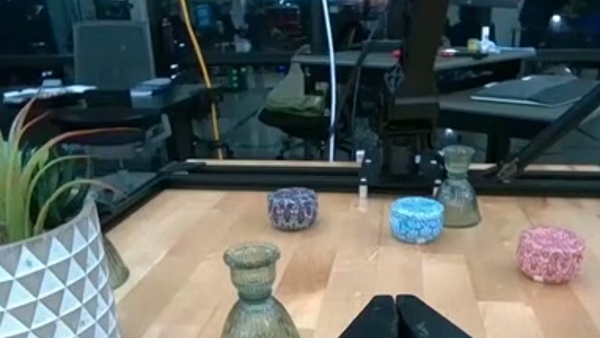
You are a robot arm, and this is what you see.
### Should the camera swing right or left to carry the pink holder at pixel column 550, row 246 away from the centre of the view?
Left.

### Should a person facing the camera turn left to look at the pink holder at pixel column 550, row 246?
Yes.

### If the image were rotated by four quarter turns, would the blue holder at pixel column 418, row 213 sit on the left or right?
Right.

